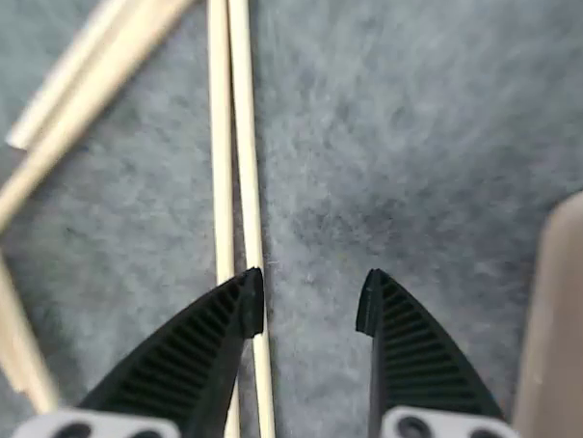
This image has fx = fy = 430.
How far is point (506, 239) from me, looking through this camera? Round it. about 15cm
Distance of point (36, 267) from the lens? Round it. about 15cm
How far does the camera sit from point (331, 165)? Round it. about 14cm
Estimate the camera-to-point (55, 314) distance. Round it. about 15cm
